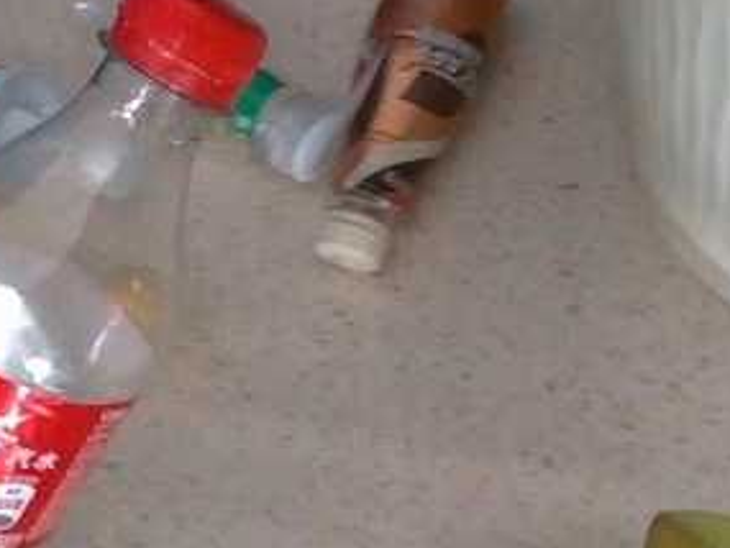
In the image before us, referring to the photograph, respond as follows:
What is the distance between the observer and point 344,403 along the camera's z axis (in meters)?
0.45

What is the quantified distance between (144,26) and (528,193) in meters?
0.30

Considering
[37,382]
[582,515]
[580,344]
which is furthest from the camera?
[580,344]

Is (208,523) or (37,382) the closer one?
(37,382)

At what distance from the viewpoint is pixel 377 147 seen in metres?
0.45

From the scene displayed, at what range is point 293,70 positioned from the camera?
535 millimetres

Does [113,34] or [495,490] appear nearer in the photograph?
[113,34]

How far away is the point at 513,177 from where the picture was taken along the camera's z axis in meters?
0.48

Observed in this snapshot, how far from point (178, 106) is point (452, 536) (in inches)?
10.21

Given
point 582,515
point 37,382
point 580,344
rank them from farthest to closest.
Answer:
point 580,344 → point 582,515 → point 37,382

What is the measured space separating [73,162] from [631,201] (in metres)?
0.32

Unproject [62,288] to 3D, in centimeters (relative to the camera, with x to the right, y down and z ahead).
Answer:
(-6.0, 0.3, 19.5)

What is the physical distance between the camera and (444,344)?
1.471 ft

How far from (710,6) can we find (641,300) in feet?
0.60

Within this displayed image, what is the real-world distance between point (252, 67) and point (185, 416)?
0.900ft

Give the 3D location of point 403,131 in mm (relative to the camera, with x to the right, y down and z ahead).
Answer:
(17, -64, 454)

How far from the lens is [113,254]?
20.2 centimetres

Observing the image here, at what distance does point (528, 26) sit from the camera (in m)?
0.52

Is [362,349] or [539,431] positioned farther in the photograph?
[362,349]

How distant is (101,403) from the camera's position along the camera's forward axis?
0.21 meters

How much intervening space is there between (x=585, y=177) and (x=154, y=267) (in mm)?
302

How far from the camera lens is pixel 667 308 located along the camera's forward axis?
438 mm

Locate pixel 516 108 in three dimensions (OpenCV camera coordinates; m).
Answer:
(0.073, -0.081, 0.497)
